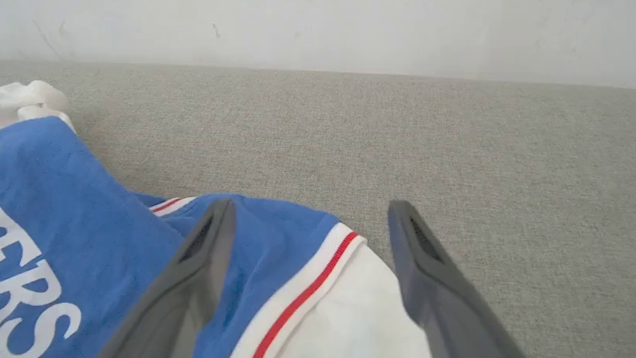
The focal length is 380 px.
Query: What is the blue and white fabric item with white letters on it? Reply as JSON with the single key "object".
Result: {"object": "garment"}
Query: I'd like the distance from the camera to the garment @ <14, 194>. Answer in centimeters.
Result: 18.9
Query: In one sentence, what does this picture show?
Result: It shows a robot gripper's two dark fingers over a blue and white garment lying on a grey textured surface.
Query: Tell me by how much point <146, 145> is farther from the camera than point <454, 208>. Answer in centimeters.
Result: 5.3
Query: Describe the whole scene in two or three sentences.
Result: A blue and white piece of clothing with red and white striped trim and white lettering lies on a grey, fabric-like surface. Two dark gripper fingers reach in from the bottom of the view, and a plain pale strip runs along the top. Something white is partly visible at the left edge.
